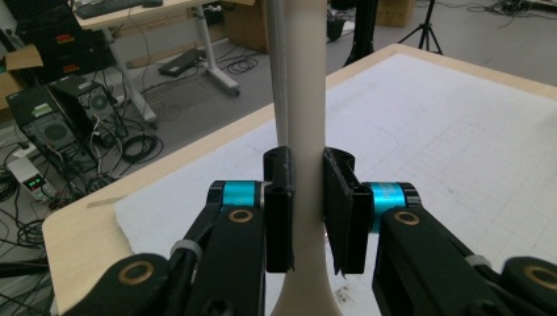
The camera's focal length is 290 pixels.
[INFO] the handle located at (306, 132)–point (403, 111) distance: 55.4 centimeters
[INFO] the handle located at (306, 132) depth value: 10.2 centimeters
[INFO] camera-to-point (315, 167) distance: 10.6 centimeters
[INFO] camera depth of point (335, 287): 33.9 centimeters
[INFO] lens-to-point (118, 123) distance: 160.4 centimeters
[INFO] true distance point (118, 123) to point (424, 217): 181.2 centimeters
